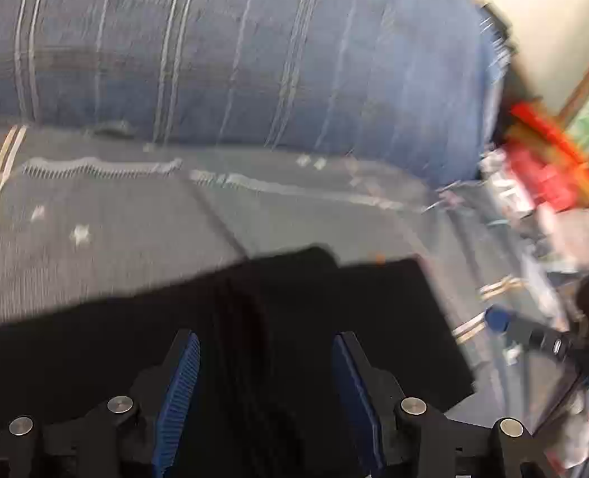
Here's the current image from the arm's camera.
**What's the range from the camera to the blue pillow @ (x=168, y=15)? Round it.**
28 cm

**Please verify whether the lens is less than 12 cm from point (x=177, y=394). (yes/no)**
yes

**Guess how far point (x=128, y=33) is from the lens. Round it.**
27 cm

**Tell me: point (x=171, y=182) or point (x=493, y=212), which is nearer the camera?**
point (x=171, y=182)

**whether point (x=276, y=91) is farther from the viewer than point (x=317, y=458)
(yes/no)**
yes

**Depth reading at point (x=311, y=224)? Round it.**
34 cm

